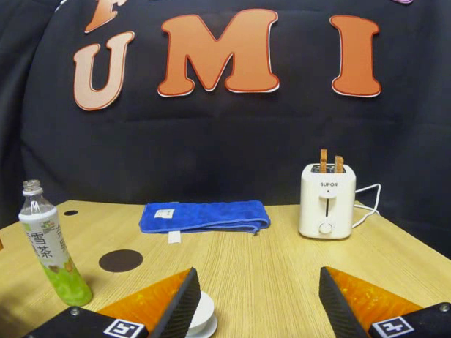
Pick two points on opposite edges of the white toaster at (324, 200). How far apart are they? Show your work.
Physical span ≈ 12.1 cm
Edge pixels: (300, 200), (354, 202)
Span in the image = sqrt((354 - 300)^2 + (202 - 200)^2) = 54 px
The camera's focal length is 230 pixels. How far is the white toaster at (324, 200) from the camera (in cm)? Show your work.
Distance = focal length * physical span / span in the image = 230 * 12.1 / 54 = 51.5 cm
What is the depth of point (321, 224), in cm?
48.8
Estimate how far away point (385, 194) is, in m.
0.723
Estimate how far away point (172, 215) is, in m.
0.601
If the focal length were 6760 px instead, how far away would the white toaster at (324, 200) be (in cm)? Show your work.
Distance = focal length * physical span / span in the image = 6760 * 12.1 / 54 = 1514.7 cm
